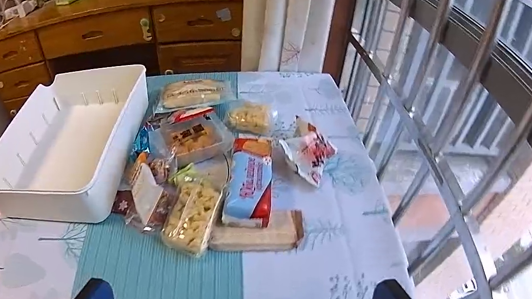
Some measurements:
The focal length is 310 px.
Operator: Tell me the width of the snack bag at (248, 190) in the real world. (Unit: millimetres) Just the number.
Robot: 56
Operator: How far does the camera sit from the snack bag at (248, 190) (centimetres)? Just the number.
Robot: 40.9
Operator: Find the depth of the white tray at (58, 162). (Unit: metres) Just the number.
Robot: 0.512
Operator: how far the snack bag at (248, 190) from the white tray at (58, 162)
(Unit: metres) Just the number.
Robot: 0.372
